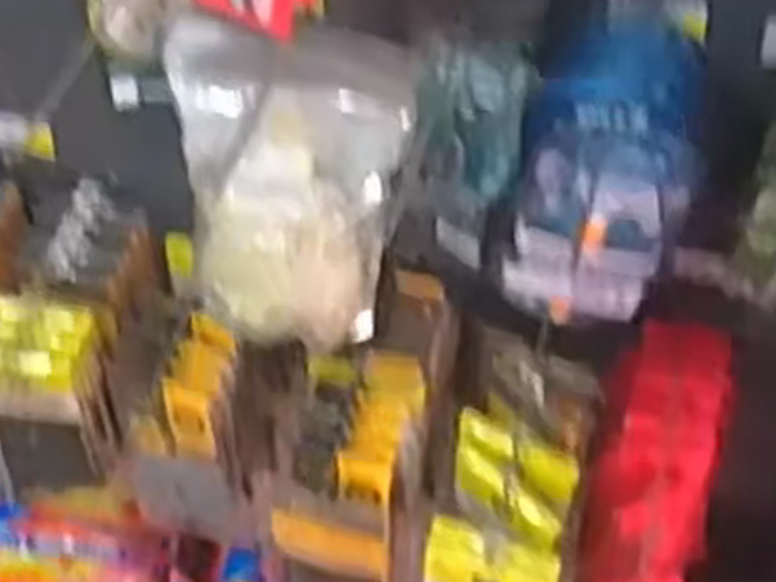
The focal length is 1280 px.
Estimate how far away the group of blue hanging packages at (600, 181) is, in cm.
79.5
